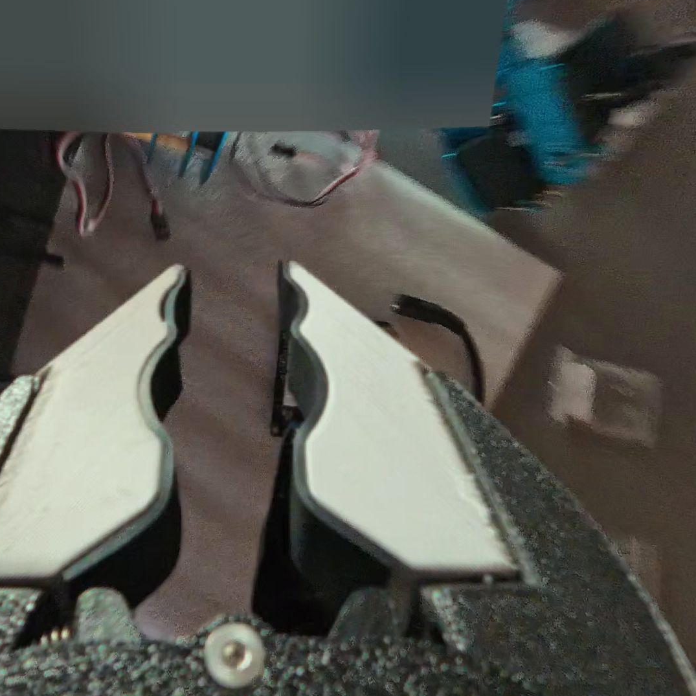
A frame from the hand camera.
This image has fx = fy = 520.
The white foam sheet near 393,232 is less than 70 centimeters from camera, true?
[A] Yes [B] No
A

Pixel 557,418 is less than 25 centimeters from camera, true?
[A] No [B] Yes
A

Pixel 632,153 is less than 20 centimeters from camera, true?
[A] Yes [B] No
B

Pixel 530,280 is less than 10 centimeters from camera, true?
[A] No [B] Yes
A

Pixel 436,324 is less than 60 centimeters from camera, true?
[A] Yes [B] No
A

